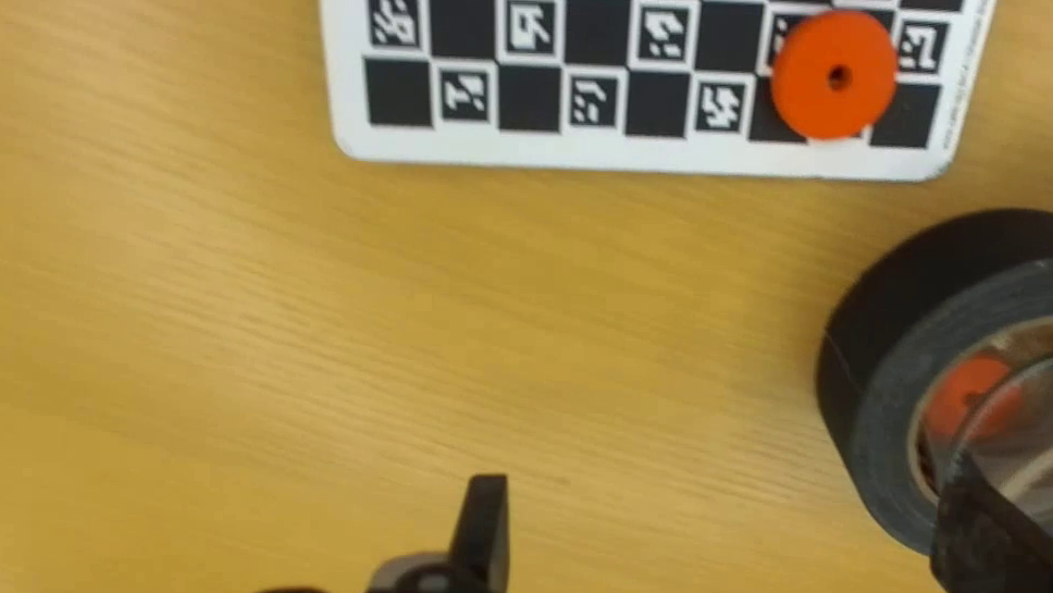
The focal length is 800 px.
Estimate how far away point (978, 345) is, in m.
0.251
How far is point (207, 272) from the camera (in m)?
0.294
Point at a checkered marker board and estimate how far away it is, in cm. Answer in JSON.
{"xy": [578, 83], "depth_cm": 24.5}
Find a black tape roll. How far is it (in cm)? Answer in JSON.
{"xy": [1008, 268], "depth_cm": 23.9}
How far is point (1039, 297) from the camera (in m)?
0.242
